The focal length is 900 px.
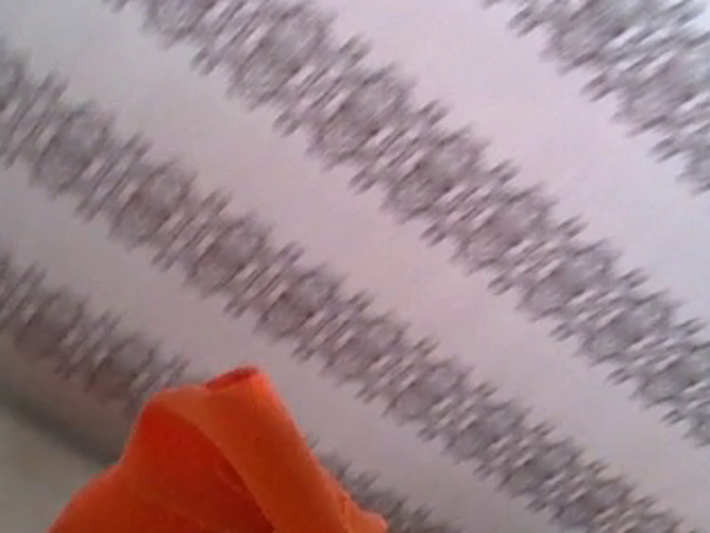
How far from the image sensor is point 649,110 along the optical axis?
0.517 metres

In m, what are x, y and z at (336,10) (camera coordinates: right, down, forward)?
(-0.010, -0.141, 0.488)

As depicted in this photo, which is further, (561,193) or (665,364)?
(665,364)

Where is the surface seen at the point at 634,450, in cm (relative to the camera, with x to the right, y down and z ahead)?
(20.9, 13.8, 67.7)

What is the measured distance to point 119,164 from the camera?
1.803 feet

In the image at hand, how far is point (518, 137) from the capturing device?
0.530 metres

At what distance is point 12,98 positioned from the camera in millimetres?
525

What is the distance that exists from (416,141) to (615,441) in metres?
0.293

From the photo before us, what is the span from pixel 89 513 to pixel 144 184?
0.475 metres

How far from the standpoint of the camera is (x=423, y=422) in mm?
668

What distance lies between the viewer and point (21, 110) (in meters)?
0.529

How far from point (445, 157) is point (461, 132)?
19mm

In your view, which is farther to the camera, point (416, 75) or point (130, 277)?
point (130, 277)

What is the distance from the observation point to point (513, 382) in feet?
2.106

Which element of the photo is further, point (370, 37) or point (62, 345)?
point (62, 345)

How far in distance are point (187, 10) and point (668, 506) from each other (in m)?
0.524

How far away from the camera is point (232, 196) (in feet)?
1.839

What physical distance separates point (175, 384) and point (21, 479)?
12.5 centimetres

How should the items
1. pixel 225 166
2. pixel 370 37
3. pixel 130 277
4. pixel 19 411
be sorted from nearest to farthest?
pixel 370 37, pixel 225 166, pixel 130 277, pixel 19 411

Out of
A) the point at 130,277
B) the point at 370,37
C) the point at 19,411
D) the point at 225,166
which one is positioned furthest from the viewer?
the point at 19,411

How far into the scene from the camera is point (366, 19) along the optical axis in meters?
0.490

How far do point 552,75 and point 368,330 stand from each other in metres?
0.215

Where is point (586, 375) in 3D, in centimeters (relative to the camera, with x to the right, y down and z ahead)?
(16.3, 7.7, 63.6)
